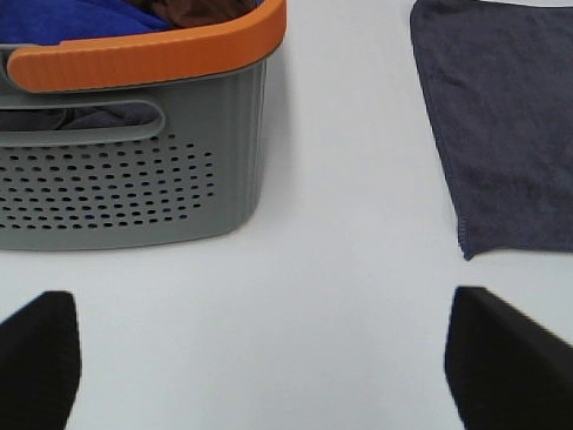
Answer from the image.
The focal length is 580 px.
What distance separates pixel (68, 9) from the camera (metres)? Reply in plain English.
0.497 meters, roughly.
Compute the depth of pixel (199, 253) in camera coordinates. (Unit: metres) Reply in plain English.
Roughly 0.434 meters.
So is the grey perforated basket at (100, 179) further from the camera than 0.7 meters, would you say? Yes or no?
no
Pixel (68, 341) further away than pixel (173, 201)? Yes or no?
no
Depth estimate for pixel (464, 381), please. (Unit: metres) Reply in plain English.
Somewhere near 0.117 meters.
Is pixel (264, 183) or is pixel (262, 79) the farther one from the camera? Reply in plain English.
Pixel (264, 183) is the more distant one.
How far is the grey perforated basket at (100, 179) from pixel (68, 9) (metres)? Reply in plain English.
About 0.225 meters, straight-line.
